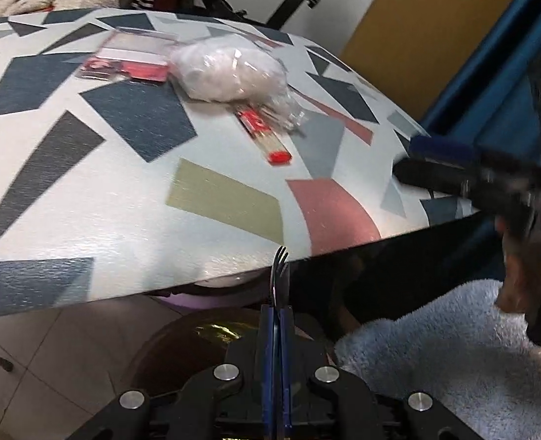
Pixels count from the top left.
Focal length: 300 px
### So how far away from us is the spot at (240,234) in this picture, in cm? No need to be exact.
Roughly 20 cm

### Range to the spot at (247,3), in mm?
Roughly 1136 mm

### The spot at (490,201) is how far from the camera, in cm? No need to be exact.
Roughly 11 cm

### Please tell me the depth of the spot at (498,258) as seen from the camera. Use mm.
Roughly 457 mm

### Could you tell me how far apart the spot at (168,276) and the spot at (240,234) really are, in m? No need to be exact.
Roughly 0.06 m

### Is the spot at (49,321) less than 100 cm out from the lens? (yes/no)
Yes

